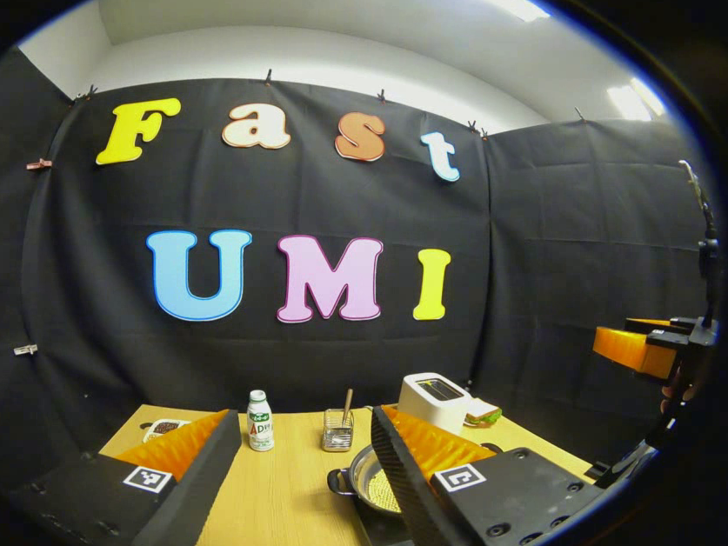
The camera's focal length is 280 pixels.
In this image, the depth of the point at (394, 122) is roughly 1.053 m.
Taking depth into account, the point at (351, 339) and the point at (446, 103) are 1.519 m apart.
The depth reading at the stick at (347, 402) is 0.670 m.
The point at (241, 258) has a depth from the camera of 0.812 m.
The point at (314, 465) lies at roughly 0.508 m from the camera.
